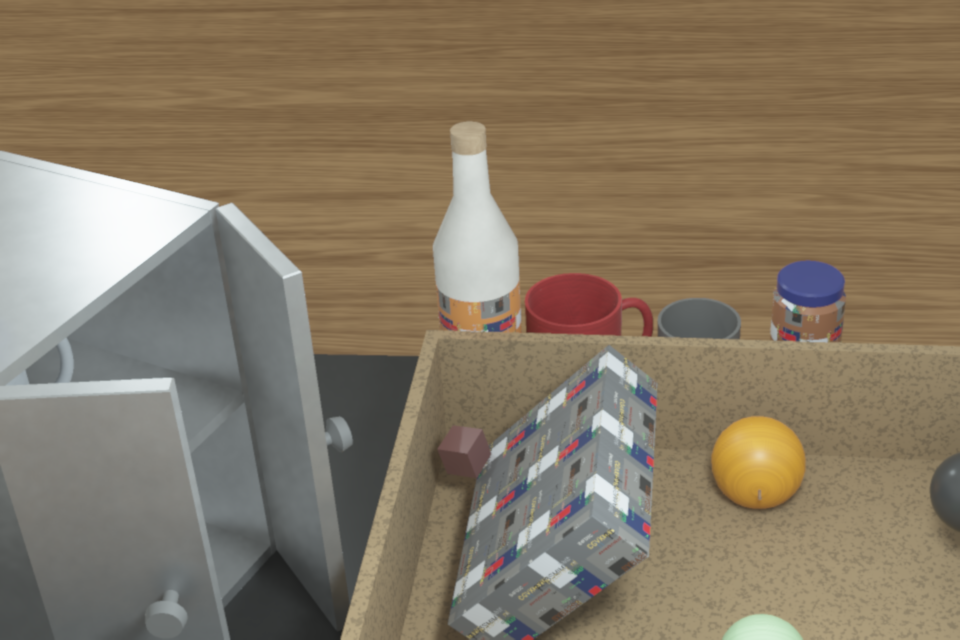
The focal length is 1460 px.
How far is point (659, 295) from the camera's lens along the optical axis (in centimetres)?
289.0

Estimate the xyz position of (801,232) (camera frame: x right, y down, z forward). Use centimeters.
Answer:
(67.4, -18.3, 305.7)

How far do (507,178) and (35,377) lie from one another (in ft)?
7.218

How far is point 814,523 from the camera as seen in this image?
1.250 m

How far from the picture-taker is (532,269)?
117.88 inches

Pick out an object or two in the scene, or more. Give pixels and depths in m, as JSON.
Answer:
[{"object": "box", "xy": [560, 504], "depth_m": 1.094}]

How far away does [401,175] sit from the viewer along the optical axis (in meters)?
3.355

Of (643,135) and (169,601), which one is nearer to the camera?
(169,601)

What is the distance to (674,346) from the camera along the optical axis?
1.275 m

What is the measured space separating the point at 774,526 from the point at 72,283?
622mm

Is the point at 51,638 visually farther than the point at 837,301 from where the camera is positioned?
No

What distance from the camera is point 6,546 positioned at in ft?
3.222

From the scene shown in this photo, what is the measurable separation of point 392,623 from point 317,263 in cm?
197.9

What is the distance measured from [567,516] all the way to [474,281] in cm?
28.5

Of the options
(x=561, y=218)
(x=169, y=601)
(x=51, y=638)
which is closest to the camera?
(x=169, y=601)

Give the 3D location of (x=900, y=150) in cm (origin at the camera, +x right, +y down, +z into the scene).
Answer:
(95.9, -38.7, 332.6)

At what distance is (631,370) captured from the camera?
3.970 feet

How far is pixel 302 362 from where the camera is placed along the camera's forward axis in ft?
3.369
